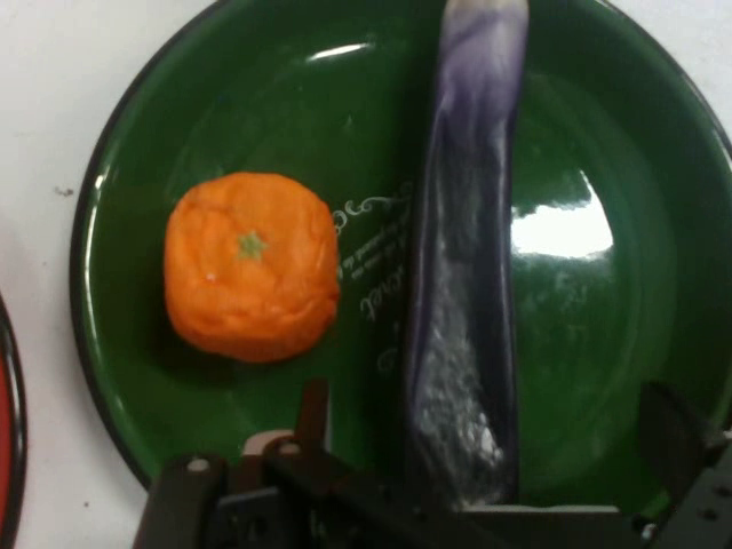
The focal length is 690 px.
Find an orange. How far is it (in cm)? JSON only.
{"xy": [253, 292], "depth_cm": 20.1}
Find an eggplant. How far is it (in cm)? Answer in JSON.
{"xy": [459, 337], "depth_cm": 21.4}
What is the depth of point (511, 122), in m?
0.230
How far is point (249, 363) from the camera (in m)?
0.244
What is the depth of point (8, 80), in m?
0.269
